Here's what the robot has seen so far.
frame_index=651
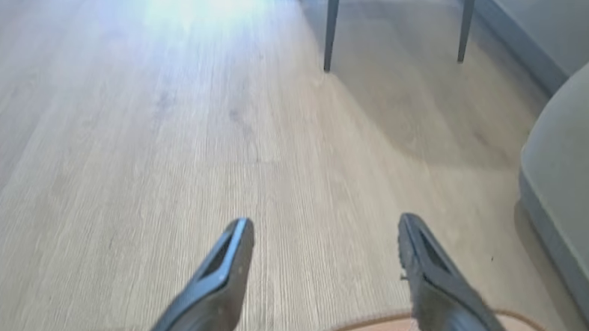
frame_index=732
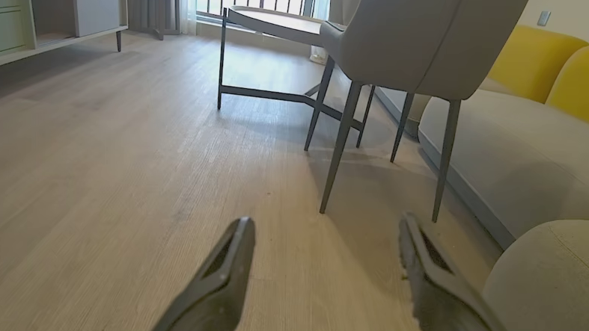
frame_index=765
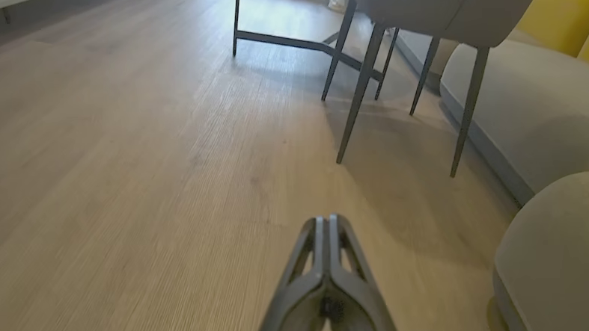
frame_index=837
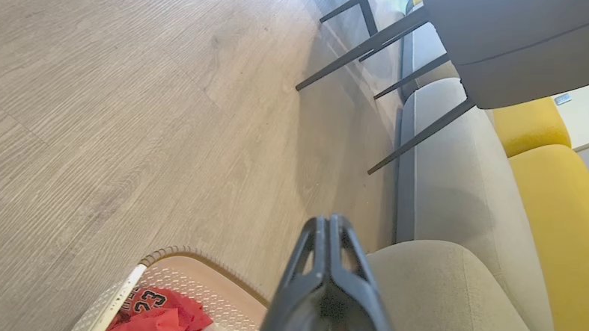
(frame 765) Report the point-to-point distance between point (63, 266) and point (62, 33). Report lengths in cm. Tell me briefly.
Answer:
Estimated: 139.6 centimeters.
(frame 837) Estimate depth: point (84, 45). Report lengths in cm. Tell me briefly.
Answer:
Maybe 62.0 centimeters.
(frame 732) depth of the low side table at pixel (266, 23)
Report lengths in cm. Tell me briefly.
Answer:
Estimated at 151.6 centimeters.
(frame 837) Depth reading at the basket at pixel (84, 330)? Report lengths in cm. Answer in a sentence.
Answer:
It's about 33.0 centimeters away.
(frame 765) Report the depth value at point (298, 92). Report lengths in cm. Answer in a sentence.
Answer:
It's about 153.5 centimeters away.
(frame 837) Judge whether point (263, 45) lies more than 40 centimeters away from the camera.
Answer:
yes
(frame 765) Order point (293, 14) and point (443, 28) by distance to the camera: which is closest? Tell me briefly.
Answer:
Point (443, 28).
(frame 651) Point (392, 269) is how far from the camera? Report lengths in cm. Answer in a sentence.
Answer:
I'd estimate 58.1 centimeters.
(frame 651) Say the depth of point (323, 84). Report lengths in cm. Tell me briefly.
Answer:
Looks like 93.8 centimeters.
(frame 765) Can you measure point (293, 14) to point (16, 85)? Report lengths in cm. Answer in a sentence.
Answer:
That's roughly 192.9 centimeters.
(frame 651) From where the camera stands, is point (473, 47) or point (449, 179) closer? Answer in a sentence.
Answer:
Point (449, 179) is nearer.
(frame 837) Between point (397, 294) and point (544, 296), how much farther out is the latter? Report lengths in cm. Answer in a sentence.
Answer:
It's 42.2 centimeters deeper.
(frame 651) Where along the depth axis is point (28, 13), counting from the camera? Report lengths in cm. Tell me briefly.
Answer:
122.1 centimeters.
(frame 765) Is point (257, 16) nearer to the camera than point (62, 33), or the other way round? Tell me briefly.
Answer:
Looks like point (62, 33).
